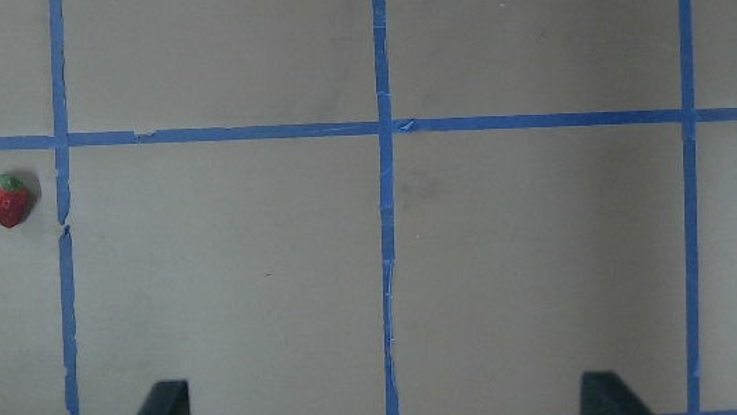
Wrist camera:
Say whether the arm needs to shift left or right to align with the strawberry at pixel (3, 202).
For the strawberry at pixel (3, 202), it's left.
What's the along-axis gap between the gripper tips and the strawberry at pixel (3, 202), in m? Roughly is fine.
Roughly 0.29 m ahead of the tips.
